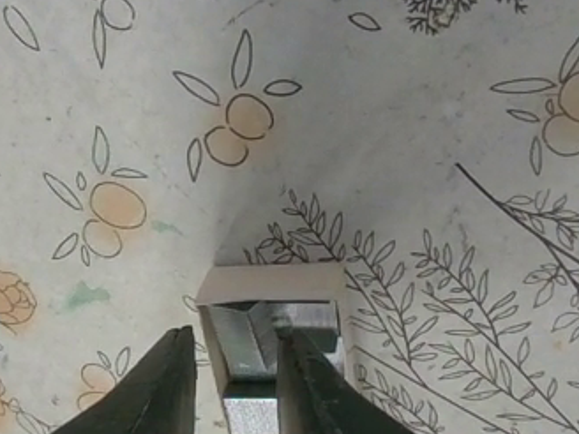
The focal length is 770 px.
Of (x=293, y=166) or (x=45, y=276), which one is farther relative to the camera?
(x=45, y=276)

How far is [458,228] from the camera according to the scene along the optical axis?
153 millimetres

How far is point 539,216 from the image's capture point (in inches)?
5.85

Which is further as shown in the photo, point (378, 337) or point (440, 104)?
point (378, 337)

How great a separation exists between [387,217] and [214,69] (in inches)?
1.76

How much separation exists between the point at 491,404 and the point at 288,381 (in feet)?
0.23

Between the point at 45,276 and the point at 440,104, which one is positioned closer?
the point at 440,104

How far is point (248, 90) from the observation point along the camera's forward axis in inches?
5.76

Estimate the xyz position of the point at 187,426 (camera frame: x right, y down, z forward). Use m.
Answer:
(-0.017, 0.035, 0.127)

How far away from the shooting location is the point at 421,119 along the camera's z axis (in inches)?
5.65

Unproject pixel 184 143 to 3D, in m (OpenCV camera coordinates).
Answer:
(-0.021, -0.015, 0.154)

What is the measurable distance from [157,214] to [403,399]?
7.0 centimetres

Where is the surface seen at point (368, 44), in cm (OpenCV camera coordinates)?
(1.4, -3.1, 13.9)

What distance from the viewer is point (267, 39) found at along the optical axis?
0.463 ft

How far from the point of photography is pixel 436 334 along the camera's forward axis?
165 mm

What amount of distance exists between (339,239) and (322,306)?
0.56 inches

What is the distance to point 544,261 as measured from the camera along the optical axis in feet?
0.50

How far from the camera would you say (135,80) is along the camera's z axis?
149 millimetres

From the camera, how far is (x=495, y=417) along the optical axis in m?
0.17

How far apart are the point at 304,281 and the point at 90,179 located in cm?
5.1
